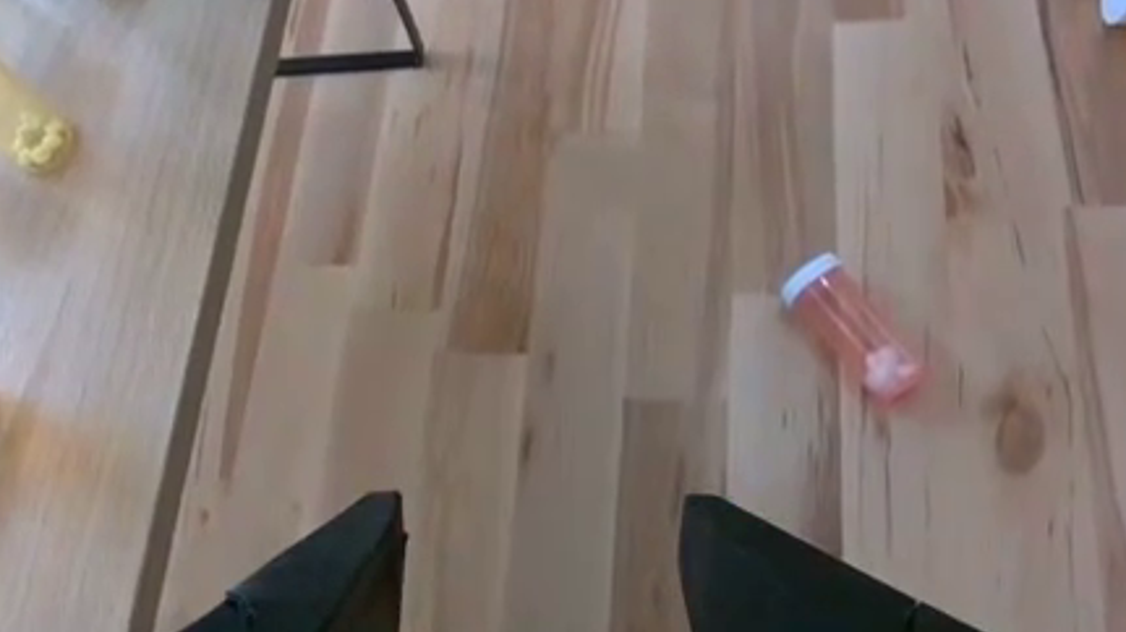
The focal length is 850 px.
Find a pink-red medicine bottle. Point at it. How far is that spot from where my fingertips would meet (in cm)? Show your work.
Where the fingertips would meet: pixel (559, 536), depth ≈ 11.0 cm
Pink-red medicine bottle: pixel (826, 304), depth ≈ 35.3 cm
Ahead = object depth − fingertip depth = 35.3 − 11.0 = 24.3 cm
Right of the fingertips ≈ 13.4 cm
Down from the fingertips ≈ -5.4 cm
Straight-line distance = √(ahead² + right² + down²) = √(24.3² + 13.4² + (-5.4)²) = 28.3 cm
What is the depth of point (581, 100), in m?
0.416
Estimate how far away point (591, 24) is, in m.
0.429
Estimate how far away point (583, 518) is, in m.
0.352
